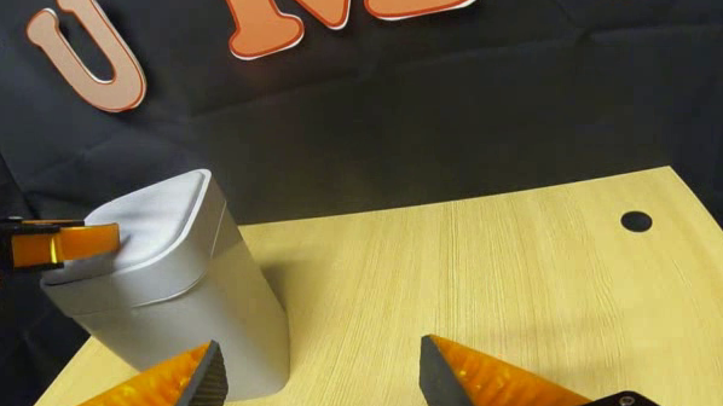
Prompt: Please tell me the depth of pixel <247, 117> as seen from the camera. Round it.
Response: roughly 59cm

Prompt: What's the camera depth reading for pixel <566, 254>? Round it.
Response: roughly 48cm

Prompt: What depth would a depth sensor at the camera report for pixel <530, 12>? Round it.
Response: roughly 41cm

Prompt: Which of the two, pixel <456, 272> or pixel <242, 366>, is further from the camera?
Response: pixel <456, 272>

